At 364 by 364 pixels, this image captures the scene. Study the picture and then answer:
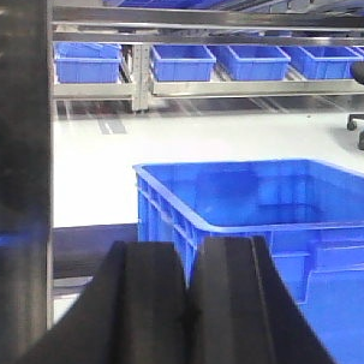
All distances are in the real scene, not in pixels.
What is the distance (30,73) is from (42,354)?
2.81 inches

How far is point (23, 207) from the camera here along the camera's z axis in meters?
0.143

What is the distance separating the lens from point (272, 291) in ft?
0.329

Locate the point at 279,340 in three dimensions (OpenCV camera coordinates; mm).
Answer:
(14, 23, 88)

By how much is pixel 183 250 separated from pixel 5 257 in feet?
1.822

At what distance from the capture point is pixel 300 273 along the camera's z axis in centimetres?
60.6

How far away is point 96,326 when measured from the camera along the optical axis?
0.091 metres

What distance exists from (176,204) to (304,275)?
168mm

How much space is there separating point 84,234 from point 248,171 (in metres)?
0.292

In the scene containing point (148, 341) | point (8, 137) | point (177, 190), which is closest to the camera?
point (148, 341)

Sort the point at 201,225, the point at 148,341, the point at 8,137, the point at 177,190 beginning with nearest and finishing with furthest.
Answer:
the point at 148,341
the point at 8,137
the point at 201,225
the point at 177,190

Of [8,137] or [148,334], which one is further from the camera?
[8,137]

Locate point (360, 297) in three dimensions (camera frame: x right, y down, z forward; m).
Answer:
(0.186, 0.119, 0.633)

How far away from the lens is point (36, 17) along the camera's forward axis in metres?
0.131

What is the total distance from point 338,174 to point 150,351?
0.939m

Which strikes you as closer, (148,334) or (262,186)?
(148,334)

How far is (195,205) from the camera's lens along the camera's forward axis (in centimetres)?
96.5

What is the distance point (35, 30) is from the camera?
13.2 cm

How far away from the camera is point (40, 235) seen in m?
0.147

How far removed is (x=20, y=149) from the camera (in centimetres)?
13.8

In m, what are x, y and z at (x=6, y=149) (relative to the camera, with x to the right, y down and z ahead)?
(-0.040, -0.008, 0.137)

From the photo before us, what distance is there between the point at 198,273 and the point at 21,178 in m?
0.057

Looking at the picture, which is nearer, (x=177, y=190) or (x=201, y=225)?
(x=201, y=225)
